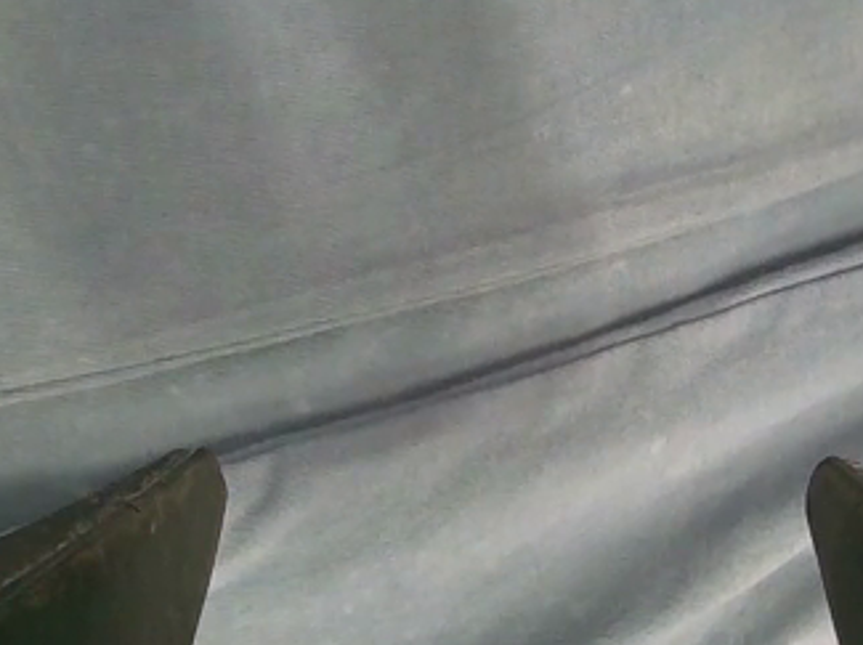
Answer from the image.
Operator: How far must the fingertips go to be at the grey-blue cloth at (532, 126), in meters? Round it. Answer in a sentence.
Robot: Measured from the fingertips, the grey-blue cloth is 0.08 m away.
